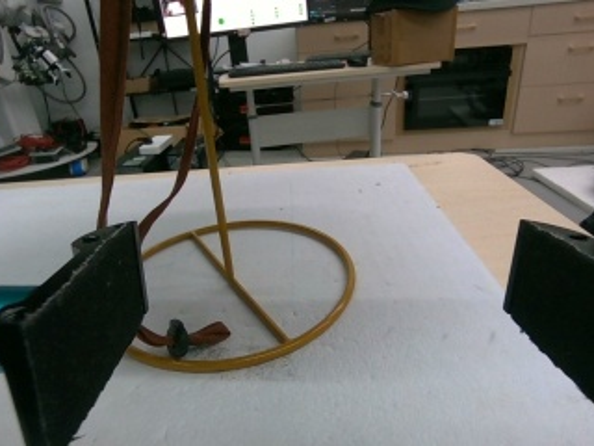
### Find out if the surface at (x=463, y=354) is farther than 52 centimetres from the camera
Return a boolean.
false

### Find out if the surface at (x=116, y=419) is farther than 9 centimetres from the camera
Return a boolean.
true

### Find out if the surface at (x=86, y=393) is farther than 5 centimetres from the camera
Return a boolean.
true

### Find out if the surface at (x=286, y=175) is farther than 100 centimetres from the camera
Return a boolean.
false

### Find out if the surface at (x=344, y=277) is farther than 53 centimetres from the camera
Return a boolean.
false

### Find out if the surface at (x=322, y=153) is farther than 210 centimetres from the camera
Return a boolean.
true

